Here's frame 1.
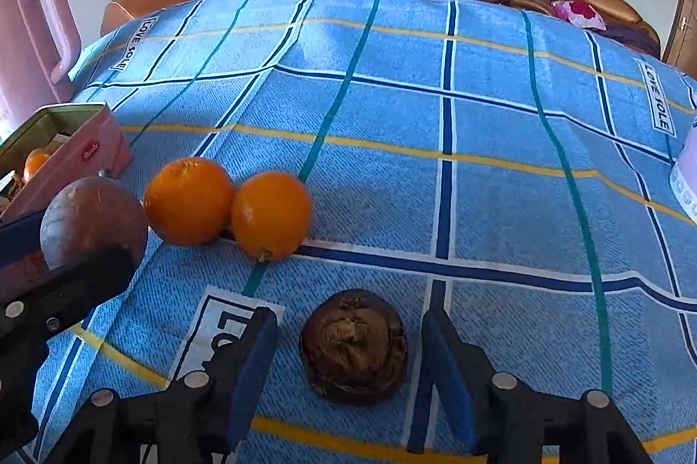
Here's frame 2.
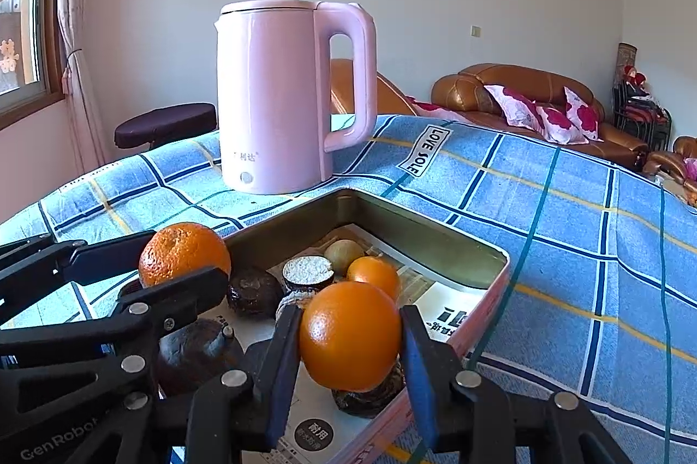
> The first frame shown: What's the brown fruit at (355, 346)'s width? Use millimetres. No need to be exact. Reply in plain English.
Best guess: 35 millimetres.
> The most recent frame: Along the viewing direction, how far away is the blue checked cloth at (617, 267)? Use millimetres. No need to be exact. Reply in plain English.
I'd estimate 231 millimetres.
